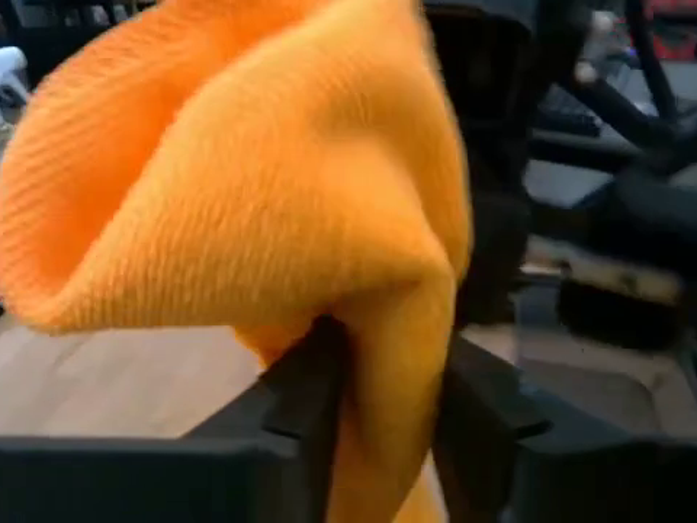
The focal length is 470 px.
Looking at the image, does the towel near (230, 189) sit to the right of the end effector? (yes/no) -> no
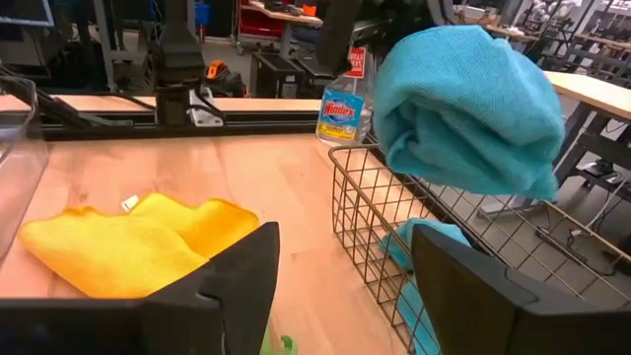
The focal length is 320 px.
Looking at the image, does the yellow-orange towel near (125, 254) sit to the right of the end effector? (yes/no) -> no
